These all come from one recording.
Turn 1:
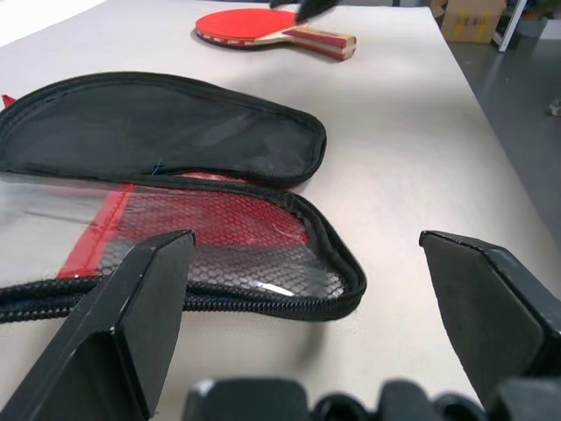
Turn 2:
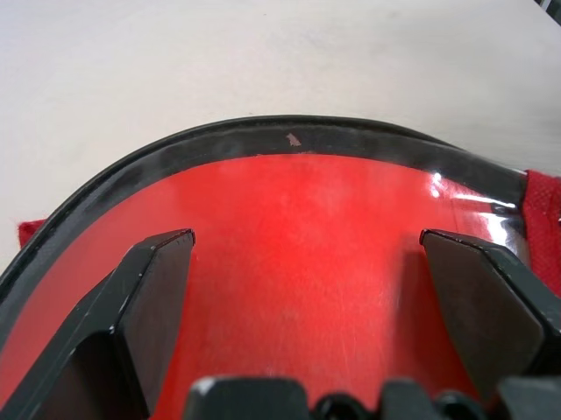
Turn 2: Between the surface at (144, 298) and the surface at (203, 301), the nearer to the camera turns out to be the surface at (144, 298).
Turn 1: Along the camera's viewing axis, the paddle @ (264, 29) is 47.8 centimetres out.
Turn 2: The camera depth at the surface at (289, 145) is 14.2 centimetres.
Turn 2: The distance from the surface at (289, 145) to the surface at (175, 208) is 5.2 centimetres.
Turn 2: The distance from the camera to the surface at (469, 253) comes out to 8.0 centimetres.
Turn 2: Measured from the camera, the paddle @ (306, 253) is 11.0 centimetres away.
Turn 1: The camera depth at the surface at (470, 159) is 27.0 centimetres.
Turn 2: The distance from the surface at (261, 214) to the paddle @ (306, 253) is 2.2 centimetres.
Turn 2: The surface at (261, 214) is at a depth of 12.1 centimetres.
